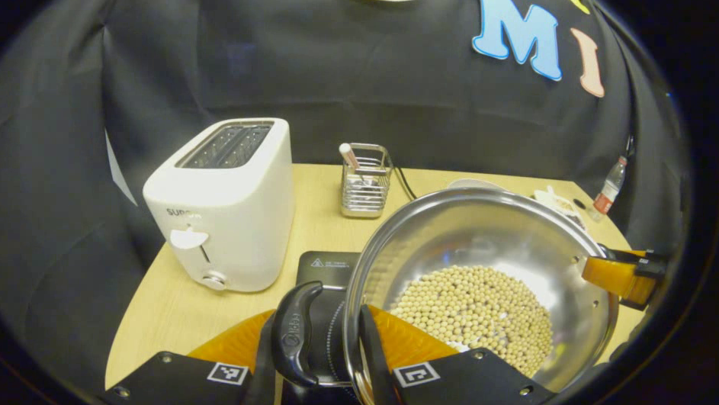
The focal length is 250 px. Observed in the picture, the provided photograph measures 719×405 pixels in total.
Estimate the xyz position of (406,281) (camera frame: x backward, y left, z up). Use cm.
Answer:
(-22.3, -4.8, -8.7)

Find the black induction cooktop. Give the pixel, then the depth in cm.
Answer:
(325, 267), 25.7 cm

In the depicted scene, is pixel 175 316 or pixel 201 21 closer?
pixel 175 316

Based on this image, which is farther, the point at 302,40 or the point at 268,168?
the point at 302,40

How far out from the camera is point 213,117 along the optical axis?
17.41 inches

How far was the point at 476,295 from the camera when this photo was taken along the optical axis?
0.710 feet

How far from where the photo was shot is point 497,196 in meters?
0.245

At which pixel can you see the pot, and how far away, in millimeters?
[485,233], 252 millimeters

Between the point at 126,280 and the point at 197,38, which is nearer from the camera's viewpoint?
the point at 197,38

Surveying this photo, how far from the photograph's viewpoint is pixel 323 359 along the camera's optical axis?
16.5 cm

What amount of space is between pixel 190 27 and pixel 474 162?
2.695ft

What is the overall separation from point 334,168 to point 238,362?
52.4 centimetres

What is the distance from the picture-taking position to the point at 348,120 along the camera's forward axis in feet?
1.712

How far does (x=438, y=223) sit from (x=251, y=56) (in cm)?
48.5

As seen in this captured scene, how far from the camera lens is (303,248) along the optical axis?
0.346 m

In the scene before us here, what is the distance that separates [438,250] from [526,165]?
26.05 inches

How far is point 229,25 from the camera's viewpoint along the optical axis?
318 millimetres

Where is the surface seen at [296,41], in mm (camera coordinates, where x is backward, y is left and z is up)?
(-380, 114, 369)

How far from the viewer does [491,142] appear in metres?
0.602
